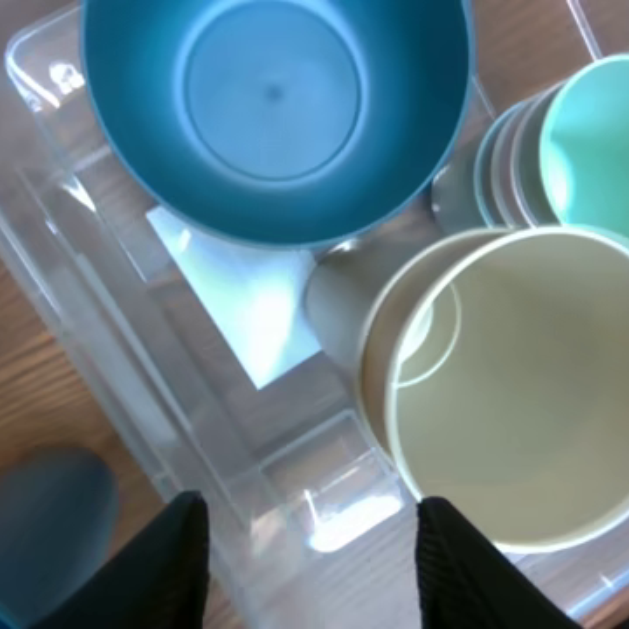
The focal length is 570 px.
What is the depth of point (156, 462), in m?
0.215
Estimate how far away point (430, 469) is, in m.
0.178
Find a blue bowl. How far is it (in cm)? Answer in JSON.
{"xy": [282, 103], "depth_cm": 30.7}
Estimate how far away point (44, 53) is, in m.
0.314
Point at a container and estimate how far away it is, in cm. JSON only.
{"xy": [262, 442], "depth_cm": 35.5}
